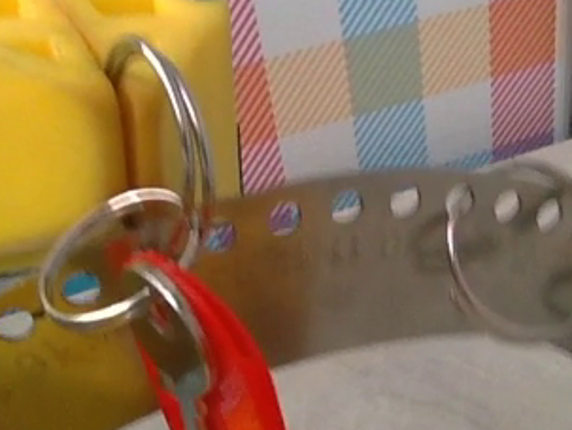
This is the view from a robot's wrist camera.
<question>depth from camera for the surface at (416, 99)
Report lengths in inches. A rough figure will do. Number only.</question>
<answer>33</answer>
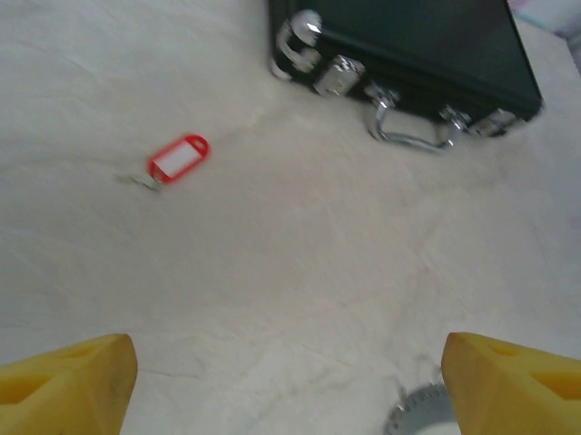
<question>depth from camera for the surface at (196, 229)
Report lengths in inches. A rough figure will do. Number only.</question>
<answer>9</answer>
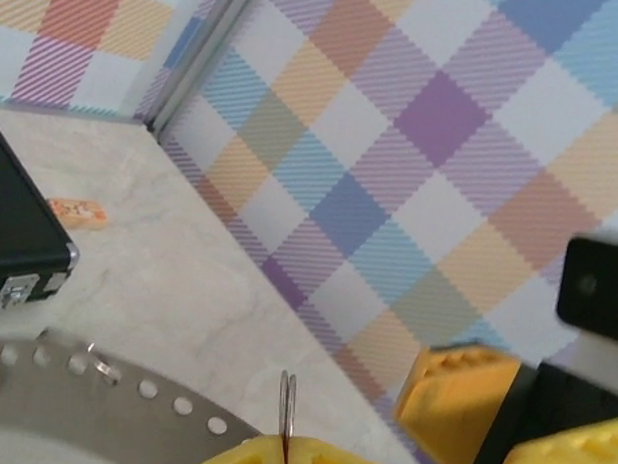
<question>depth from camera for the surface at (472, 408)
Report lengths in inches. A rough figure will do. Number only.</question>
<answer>8</answer>
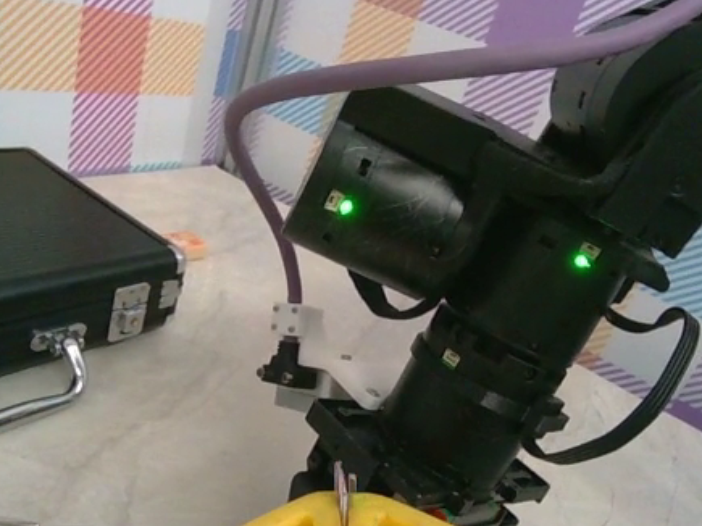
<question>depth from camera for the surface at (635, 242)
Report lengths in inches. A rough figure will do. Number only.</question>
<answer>8</answer>
